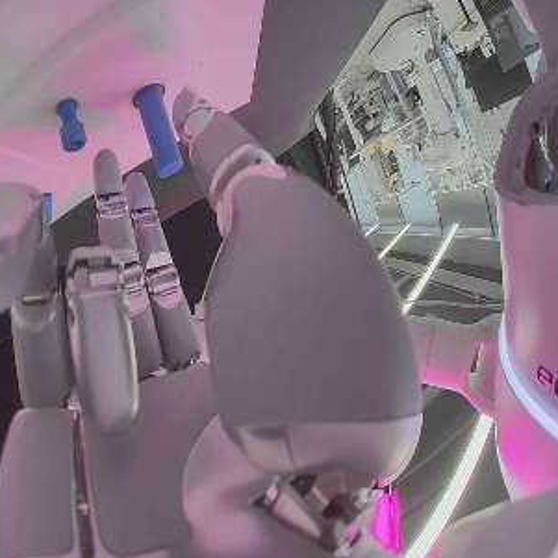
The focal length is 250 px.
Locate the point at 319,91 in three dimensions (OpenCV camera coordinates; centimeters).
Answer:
(7.1, -21.6, 33.3)

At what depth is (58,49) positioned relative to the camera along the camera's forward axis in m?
0.054

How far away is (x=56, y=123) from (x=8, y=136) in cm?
2.9

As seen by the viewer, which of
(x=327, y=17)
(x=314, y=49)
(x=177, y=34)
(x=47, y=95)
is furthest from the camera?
(x=314, y=49)

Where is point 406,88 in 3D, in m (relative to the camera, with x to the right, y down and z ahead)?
(1.795, -1.840, 2.751)

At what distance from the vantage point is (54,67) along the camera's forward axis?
5.9cm

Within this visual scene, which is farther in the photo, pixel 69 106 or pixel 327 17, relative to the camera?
pixel 327 17

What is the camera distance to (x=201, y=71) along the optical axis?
0.138 meters

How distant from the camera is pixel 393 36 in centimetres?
194.6

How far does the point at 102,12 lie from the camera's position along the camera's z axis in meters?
0.056

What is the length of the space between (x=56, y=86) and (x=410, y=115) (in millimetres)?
3747

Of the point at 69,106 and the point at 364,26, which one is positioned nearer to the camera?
the point at 69,106

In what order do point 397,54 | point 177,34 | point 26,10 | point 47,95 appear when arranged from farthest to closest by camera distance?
point 397,54 → point 177,34 → point 47,95 → point 26,10

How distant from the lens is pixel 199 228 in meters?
0.658

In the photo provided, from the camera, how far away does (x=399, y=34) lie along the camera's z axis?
1.906m

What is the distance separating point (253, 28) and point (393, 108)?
3628 mm

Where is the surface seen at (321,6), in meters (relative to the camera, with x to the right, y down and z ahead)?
(0.044, -0.158, 0.144)

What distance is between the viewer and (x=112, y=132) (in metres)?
0.131

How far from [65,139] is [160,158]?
0.052 meters

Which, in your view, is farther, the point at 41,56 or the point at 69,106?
the point at 69,106

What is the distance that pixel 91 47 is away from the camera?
6.5 cm

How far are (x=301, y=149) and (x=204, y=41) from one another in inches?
25.48

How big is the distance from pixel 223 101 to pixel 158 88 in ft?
0.302
